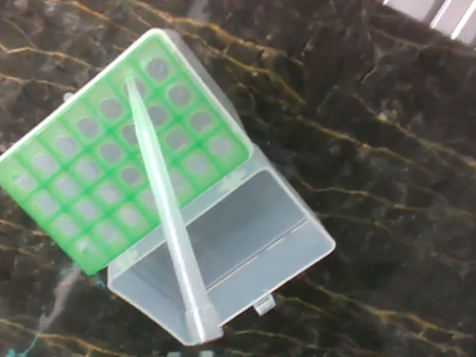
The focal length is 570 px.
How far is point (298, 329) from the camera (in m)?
0.497
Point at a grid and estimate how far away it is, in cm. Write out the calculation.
Location: (69, 172)
Opposite edges: (42, 227), (207, 87)
Span in the image = √((207 - 42)² + (227 - 87)²) = 216 px
Physical span ≈ 12.3 cm
Depth = focal length · physical span / span in the image = 570 · 12.3 / 216 = 32.5 cm
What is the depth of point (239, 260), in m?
0.475
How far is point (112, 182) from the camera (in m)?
0.316
